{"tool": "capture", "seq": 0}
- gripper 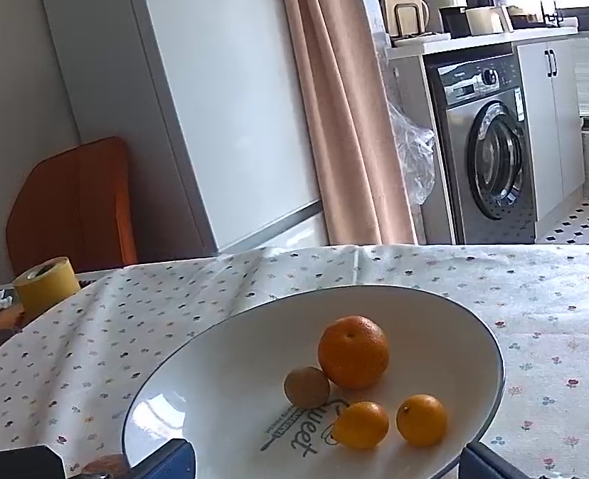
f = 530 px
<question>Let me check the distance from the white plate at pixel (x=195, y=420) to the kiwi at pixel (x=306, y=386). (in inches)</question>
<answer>About 2.8 inches</answer>
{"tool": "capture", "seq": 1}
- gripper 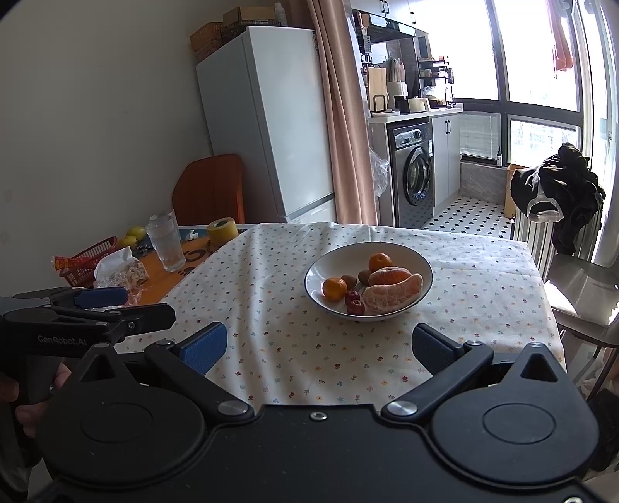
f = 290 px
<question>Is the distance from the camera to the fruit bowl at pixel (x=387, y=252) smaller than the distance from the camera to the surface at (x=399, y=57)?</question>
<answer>Yes</answer>
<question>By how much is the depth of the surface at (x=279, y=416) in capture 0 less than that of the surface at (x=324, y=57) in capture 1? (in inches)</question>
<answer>32.9 inches</answer>
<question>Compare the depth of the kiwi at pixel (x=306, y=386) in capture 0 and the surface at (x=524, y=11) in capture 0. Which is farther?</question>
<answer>The surface at (x=524, y=11) in capture 0</answer>
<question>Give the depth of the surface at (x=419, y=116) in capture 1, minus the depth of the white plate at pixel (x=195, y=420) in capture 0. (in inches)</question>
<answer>58.4 inches</answer>
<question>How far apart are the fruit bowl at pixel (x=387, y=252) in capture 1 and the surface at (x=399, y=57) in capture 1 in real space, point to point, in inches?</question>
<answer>About 111.3 inches</answer>
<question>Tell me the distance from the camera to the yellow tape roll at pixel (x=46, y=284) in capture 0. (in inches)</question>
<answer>About 23.1 inches</answer>
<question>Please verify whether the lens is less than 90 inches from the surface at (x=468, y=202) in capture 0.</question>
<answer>Yes</answer>
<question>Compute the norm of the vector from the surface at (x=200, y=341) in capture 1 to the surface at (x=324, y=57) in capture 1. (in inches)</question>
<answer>About 55.8 inches</answer>
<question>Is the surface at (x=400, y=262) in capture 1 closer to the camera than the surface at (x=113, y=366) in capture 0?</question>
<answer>No</answer>
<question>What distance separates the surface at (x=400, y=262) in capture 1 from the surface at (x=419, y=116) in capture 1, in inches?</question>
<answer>About 67.7 inches</answer>
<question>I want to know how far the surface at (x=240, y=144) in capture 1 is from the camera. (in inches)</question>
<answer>About 49.1 inches</answer>
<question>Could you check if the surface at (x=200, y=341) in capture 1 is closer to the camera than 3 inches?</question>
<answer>No</answer>
